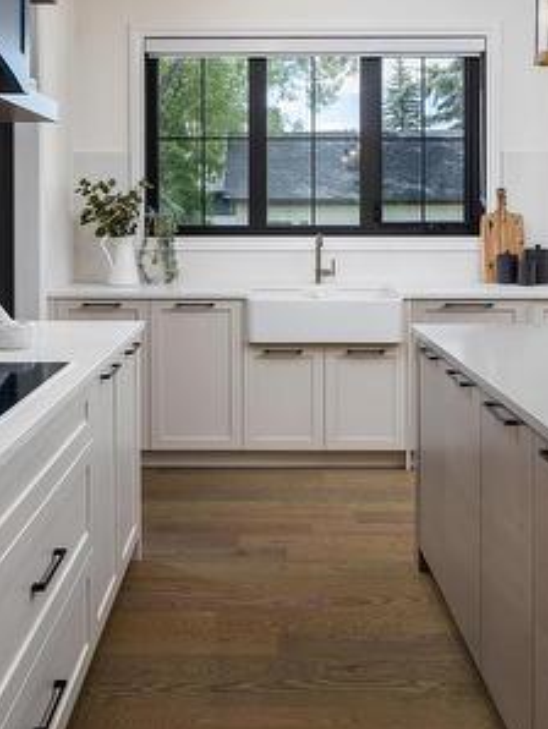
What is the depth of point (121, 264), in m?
4.801
